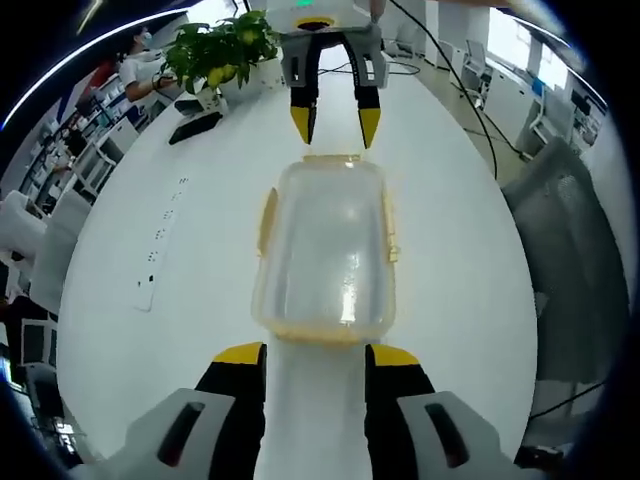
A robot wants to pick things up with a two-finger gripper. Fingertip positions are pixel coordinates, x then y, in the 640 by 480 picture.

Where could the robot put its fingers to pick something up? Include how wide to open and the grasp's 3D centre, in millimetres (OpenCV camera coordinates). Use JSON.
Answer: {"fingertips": [[288, 344], [296, 317]], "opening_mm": 30, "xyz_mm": [-24, 85, 208]}

